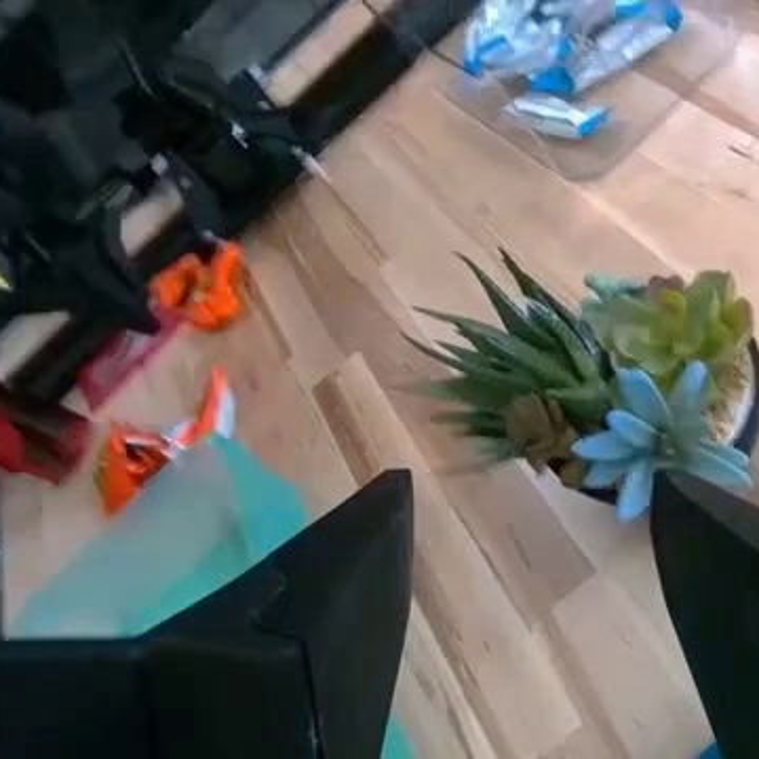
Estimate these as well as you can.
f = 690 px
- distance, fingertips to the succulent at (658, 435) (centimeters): 14
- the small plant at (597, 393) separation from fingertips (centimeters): 16
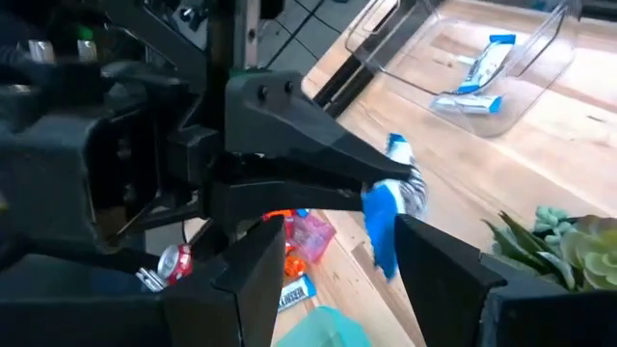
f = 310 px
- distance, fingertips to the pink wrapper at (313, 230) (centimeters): 39
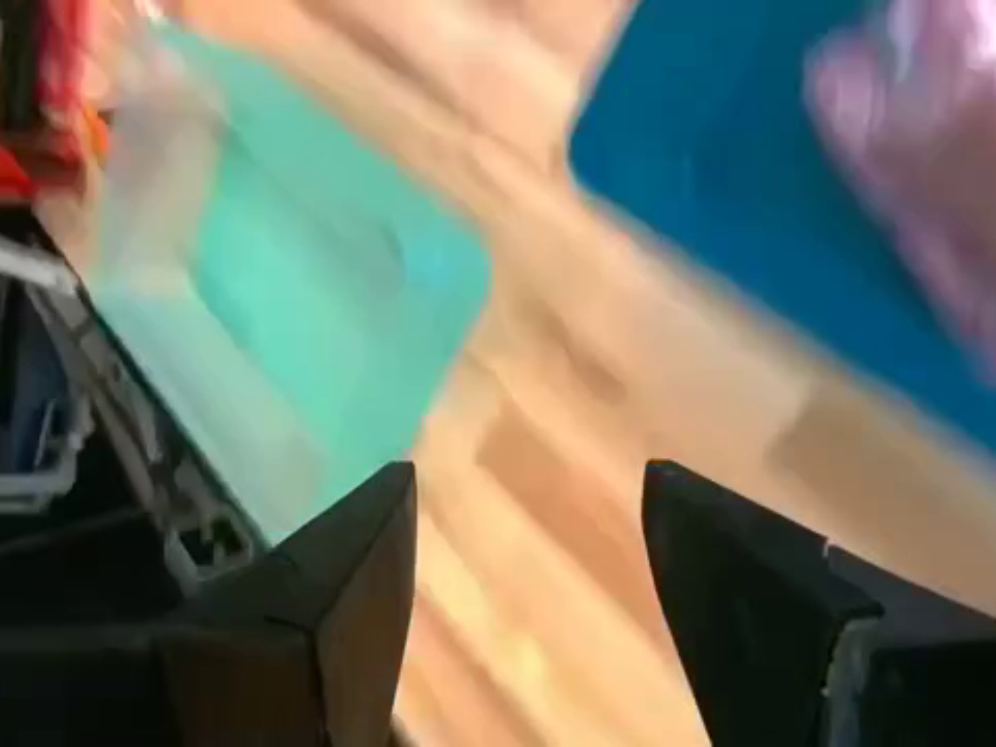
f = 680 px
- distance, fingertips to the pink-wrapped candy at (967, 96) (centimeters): 18
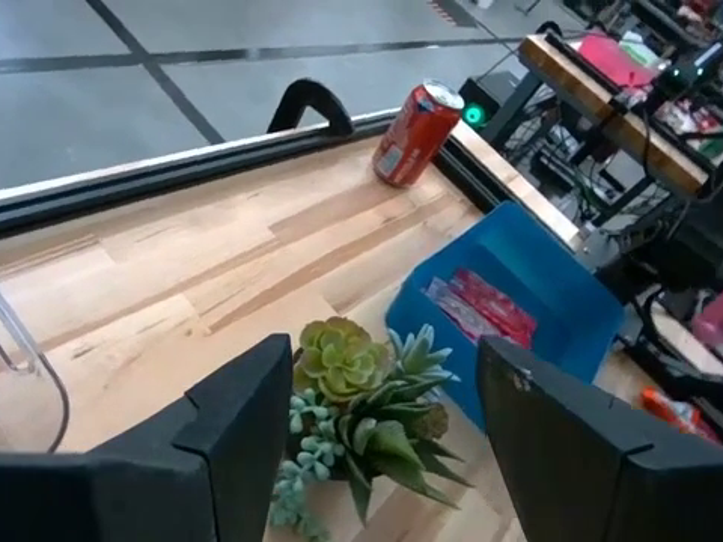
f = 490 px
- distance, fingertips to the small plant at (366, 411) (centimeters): 20
